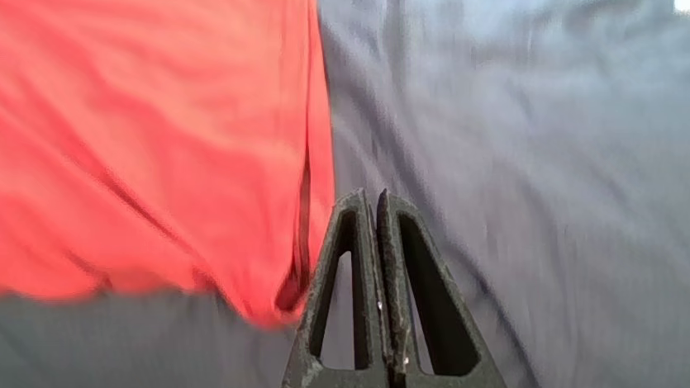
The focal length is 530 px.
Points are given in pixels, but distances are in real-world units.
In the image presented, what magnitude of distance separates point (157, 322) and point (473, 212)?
22.4 centimetres

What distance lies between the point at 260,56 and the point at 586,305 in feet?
0.879

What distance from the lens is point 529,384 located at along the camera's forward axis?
0.333m

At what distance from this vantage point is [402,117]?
34.7 centimetres

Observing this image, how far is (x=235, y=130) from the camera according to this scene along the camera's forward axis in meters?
0.329

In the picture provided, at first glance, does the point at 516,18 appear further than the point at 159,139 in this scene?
Yes

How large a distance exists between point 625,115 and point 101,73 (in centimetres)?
35.1

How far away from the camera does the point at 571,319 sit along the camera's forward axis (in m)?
0.323

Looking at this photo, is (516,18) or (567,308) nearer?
(567,308)

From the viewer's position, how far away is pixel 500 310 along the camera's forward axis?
32.4 centimetres

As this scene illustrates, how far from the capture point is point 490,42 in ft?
1.381

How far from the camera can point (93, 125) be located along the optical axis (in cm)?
33.4

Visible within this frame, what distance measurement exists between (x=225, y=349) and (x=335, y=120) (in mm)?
175

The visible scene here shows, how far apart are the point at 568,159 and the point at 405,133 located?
101mm

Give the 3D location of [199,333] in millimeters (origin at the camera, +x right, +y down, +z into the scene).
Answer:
(-100, 96, 359)

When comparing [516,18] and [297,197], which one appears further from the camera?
[516,18]

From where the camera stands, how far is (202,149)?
317 mm

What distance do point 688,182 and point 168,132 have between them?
0.325 meters

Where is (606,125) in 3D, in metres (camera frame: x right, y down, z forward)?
(0.171, -0.044, 0.357)

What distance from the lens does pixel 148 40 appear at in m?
0.384

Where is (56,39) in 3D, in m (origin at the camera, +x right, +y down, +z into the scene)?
(-0.208, -0.112, 0.383)
